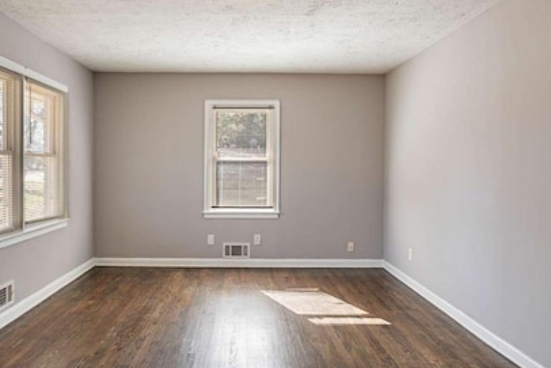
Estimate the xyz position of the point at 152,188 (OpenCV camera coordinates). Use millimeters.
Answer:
(-1582, 49, 5511)

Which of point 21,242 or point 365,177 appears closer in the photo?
point 21,242

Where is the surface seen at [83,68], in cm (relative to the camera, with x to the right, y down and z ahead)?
(-231, -138, 498)

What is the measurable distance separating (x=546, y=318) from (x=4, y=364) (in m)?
3.38

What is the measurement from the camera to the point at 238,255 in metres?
5.68

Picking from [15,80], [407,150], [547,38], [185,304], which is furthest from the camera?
[407,150]

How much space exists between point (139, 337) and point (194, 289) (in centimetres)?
127

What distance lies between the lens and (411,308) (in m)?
4.26

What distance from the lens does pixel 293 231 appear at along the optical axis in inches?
226

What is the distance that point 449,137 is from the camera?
408cm

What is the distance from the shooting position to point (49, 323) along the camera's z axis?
3489 millimetres

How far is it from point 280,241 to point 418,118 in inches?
88.0

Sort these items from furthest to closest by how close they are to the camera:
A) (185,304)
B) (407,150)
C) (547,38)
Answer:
(407,150) > (185,304) > (547,38)

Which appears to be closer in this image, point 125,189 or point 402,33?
point 402,33

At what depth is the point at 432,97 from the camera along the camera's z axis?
4.41 m

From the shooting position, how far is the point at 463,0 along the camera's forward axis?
3.21 meters

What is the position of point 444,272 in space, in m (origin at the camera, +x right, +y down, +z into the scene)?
(1.50, 0.78, 4.22)

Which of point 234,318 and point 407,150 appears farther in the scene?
point 407,150

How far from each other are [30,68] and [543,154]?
398 cm

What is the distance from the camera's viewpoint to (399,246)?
17.6ft

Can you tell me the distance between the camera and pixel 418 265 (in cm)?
481

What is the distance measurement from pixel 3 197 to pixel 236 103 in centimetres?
300

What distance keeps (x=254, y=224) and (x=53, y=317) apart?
8.75ft
